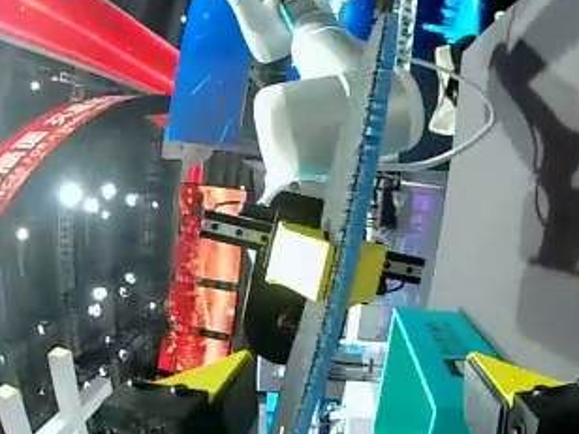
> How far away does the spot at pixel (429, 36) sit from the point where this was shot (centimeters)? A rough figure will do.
219 cm
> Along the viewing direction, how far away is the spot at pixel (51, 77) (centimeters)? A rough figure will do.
435 cm
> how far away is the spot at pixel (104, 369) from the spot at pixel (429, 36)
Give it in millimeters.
6683 mm
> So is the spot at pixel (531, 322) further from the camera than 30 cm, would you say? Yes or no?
yes
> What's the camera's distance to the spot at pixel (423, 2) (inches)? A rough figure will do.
86 in
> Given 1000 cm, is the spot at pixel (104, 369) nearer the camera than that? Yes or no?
yes
